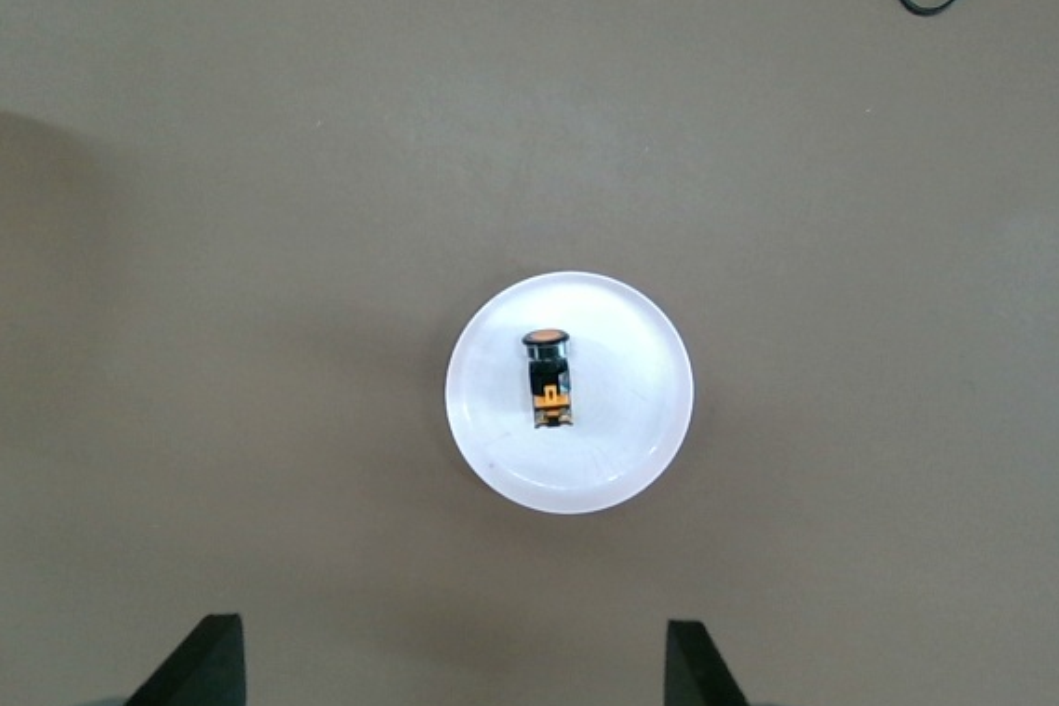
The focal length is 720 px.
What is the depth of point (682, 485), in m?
0.57
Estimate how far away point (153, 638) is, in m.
0.61
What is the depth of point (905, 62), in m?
0.51
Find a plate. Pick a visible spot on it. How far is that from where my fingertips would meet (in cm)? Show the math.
Where the fingertips would meet: at (461, 638), depth ~ 16.4 cm
Plate: at (626, 353), depth ~ 54.3 cm
Ahead = object depth - fingertip depth = 54.3 - 16.4 = 37.9 cm
Right of the fingertips ~ 9.9 cm
Down from the fingertips ~ -7.7 cm
Straight-line distance = sqrt(ahead**2 + right**2 + down**2) = sqrt(37.9**2 + 9.9**2 + (-7.7)**2) = 39.9 cm
